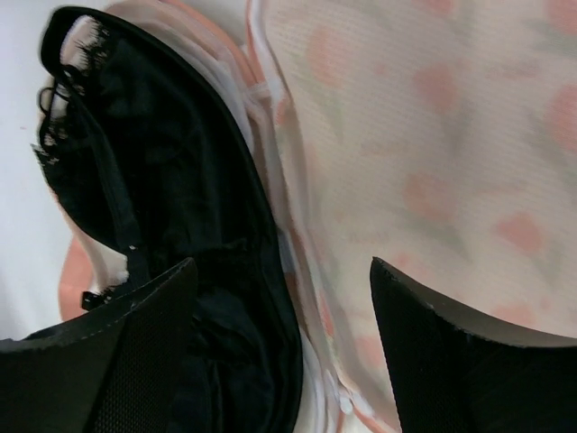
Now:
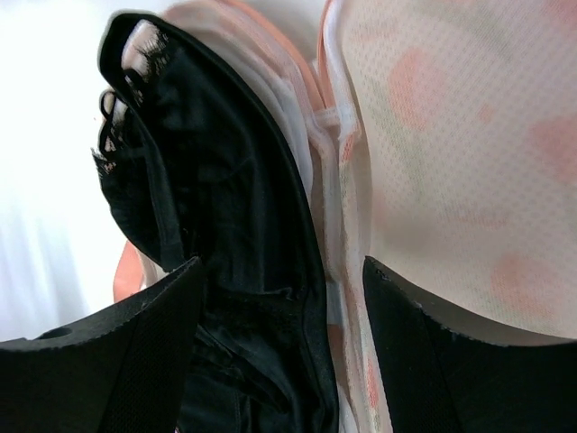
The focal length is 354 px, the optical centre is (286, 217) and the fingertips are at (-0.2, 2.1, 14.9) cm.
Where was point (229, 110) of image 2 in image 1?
[174, 88]
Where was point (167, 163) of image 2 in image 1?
[114, 149]
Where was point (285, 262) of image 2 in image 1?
[238, 215]
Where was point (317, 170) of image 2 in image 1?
[256, 135]
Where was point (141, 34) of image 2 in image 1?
[80, 30]
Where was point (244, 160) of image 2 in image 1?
[192, 131]
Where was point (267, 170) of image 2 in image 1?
[213, 136]
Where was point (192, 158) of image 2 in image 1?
[138, 143]
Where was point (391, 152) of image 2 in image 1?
[315, 108]
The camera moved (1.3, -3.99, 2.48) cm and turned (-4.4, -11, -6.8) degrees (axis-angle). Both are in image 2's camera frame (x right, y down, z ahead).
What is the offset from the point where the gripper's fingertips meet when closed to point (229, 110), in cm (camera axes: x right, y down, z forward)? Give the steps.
In image 1: (174, 88)
Lens distortion: small
With the camera's turn undone = (174, 88) rotated by (4.4, 11, 6.8) degrees = (260, 53)
Parallax in y = 53 - 110 = -57 px
Pixels from centre = 53 - 217 = -164 px
Depth = (focal length · move down - pixels from centre · move ahead) / parallax = (354 · (-3.99) - (-164) · 2.48) / (-57) = (-1412.46 - (-406.72)) / (-57) = -1005.74 / (-57) = 17.6 cm
Right of the camera = (x - centre x) · depth / focal length = (229 - 286) · 17.6 / 354 = -2.8 cm
Down from the camera = (y - centre y) · depth / focal length = (110 - 217) · 17.6 / 354 = -5.3 cm
Offset = (right, down, depth) - fingertips = (-2.8, -5.3, 17.6) - (-0.2, 2.1, 14.9) = (-2.6, -7.4, 2.7) cm
If I closed now, would that point be between the fingertips? no
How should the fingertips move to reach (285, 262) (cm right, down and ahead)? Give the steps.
In image 1: (238, 215)
Lens distortion: small
With the camera's turn undone = (238, 215) rotated by (4.4, 11, 6.8) degrees = (308, 186)
Parallax in y = 186 - 262 = -76 px
Pixels from centre = 186 - 217 = -31 px
Depth = (focal length · move down - pixels from centre · move ahead) / parallax = (354 · (-3.99) - (-31) · 2.48) / (-76) = (-1412.46 - (-76.88)) / (-76) = -1335.58 / (-76) = 17.6 cm
Right of the camera = (x - centre x) · depth / focal length = (285 - 286) · 17.6 / 354 = 0.0 cm
Down from the camera = (y - centre y) · depth / focal length = (262 - 217) · 17.6 / 354 = 2.2 cm
Offset = (right, down, depth) - fingertips = (0.0, 2.2, 17.6) - (-0.2, 2.1, 14.9) = (0.2, 0.1, 2.7) cm
If I closed now, would that point be between the fingertips? no
